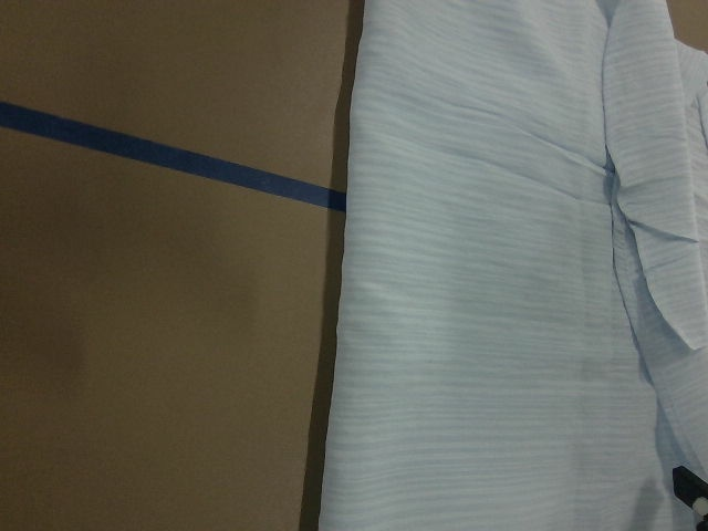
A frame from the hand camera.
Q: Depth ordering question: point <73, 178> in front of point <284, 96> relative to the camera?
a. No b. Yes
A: b.
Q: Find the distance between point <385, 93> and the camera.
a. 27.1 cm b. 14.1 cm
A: a.
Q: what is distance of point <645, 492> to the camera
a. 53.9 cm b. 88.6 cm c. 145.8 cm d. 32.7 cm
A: d.
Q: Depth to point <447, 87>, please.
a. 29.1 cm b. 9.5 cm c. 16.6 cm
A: a.
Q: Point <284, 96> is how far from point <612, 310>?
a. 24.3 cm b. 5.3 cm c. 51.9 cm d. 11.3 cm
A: a.
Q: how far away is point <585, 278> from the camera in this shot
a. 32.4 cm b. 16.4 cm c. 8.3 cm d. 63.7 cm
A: a.
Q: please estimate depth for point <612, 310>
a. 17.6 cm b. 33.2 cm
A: b.
